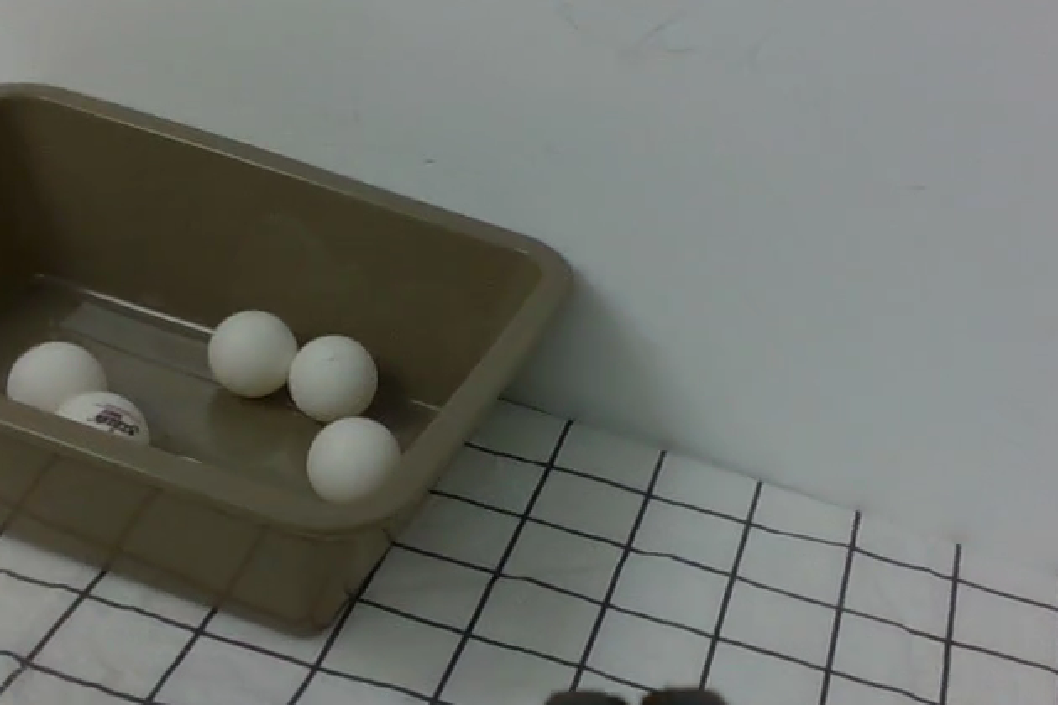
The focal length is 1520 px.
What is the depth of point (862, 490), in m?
0.716
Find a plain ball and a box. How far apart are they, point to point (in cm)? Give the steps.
Plain ball: at (329, 371), depth ~ 68.9 cm
Box: at (47, 217), depth ~ 75.4 cm
Gap in the image plane ~ 16.9 cm
Depth gap = 75.4 - 68.9 = 6.5 cm
Distance = sqrt(gap in the image plane**2 + depth gap**2) = sqrt(16.9**2 + 6.5**2) = 18.1 cm
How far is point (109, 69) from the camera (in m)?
0.732
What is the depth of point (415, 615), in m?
0.620
